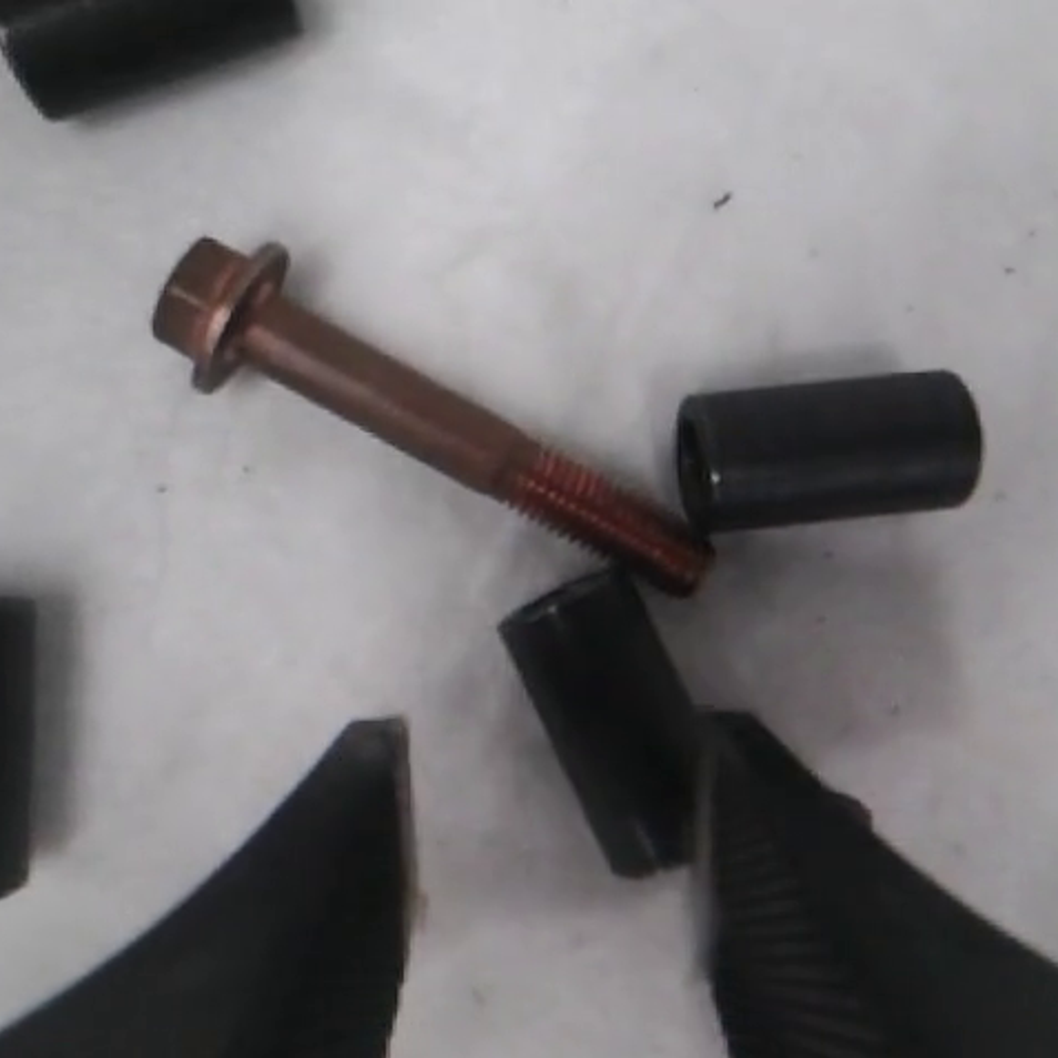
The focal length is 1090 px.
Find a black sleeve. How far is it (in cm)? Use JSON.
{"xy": [604, 719], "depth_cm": 12.6}
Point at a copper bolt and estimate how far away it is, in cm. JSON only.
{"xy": [407, 409], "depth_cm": 13.0}
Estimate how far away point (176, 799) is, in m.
0.143
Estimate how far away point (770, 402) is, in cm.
12.6
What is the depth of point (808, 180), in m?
0.150
